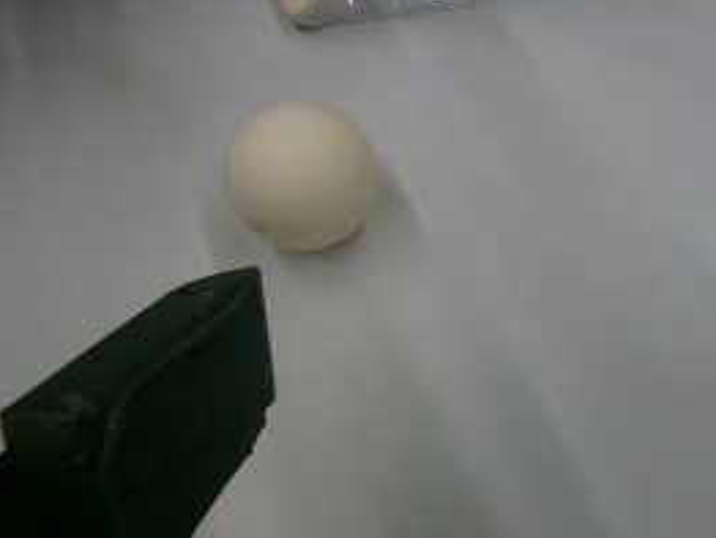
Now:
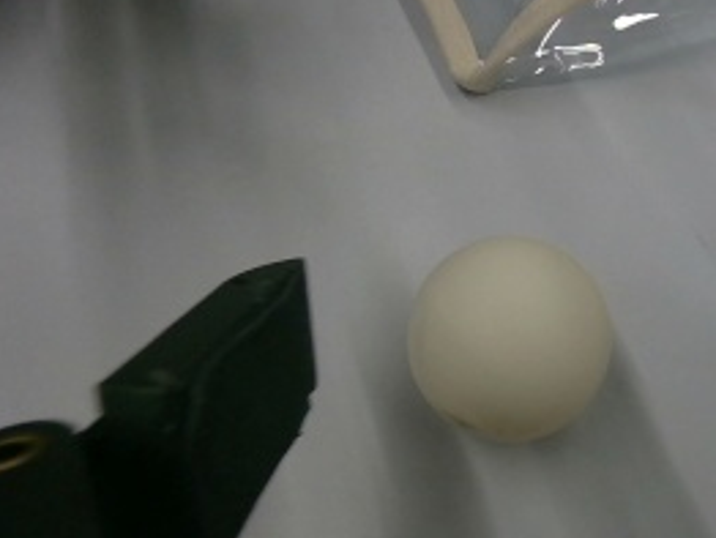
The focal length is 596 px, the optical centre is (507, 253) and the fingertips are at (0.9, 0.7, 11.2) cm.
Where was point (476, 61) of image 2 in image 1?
[306, 0]
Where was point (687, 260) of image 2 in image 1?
[464, 141]
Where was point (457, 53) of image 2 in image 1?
out of view
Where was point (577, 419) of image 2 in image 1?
[362, 227]
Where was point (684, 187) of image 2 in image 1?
[467, 92]
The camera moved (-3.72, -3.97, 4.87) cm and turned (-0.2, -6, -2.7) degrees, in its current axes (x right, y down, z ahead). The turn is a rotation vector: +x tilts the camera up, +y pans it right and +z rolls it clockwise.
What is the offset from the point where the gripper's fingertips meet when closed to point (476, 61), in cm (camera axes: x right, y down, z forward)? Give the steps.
In image 1: (306, 0)
Lens distortion: small
Without the rotation = (306, 0) rotated by (0.2, 6, 2.7) degrees = (385, -3)
Shift in x = 385 - 476 = -91 px
Pixels from centre = 385 - 507 = -122 px
Depth = (focal length × move right - pixels from centre × move ahead) / shift = (596 × (-3.72) - (-122) × 4.87) / (-91) = (-2217.12 - (-594.14)) / (-91) = -1622.98 / (-91) = 17.8 cm
Right of the camera = (x - centre x) × depth / focal length = (476 - 507) × 17.8 / 596 = -0.9 cm
Down from the camera = (y - centre y) × depth / focal length = (61 - 253) × 17.8 / 596 = -5.7 cm
Offset = (right, down, depth) - fingertips = (-0.9, -5.7, 17.8) - (0.9, 0.7, 11.2) = (-1.8, -6.4, 6.6) cm
Between the fingers? no
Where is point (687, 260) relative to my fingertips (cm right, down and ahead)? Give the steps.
In image 1: (464, 141)
Lens distortion: small
Without the rotation = (464, 141) rotated by (0.2, 6, 2.7) degrees = (532, 139)
Shift in x = 532 - 687 = -155 px
Pixels from centre = 532 - 507 = 25 px
Depth = (focal length × move right - pixels from centre × move ahead) / shift = (596 × (-3.72) - 25 × 4.87) / (-155) = (-2217.12 - 121.75) / (-155) = -2338.87 / (-155) = 15.1 cm
Right of the camera = (x - centre x) × depth / focal length = (687 - 507) × 15.1 / 596 = 4.6 cm
Down from the camera = (y - centre y) × depth / focal length = (260 - 253) × 15.1 / 596 = 0.2 cm
Offset = (right, down, depth) - fingertips = (4.6, 0.2, 15.1) - (0.9, 0.7, 11.2) = (3.7, -0.5, 3.9) cm
Between the fingers? no
